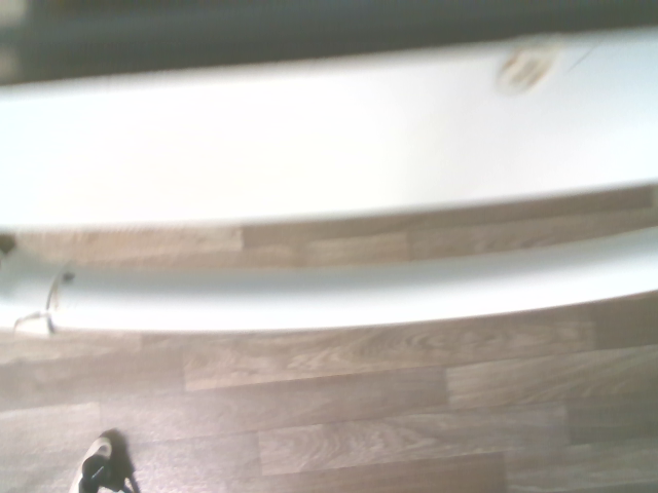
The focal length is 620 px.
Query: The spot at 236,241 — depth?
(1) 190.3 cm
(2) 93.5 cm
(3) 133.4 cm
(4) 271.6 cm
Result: 2
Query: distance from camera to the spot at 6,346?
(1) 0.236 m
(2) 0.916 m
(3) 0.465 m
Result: 2
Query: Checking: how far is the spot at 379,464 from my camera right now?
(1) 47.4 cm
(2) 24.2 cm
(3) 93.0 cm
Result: 3
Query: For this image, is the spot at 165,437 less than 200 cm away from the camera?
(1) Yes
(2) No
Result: 1
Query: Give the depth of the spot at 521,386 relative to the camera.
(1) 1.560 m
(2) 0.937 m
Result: 2
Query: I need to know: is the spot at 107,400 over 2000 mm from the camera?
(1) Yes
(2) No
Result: 2
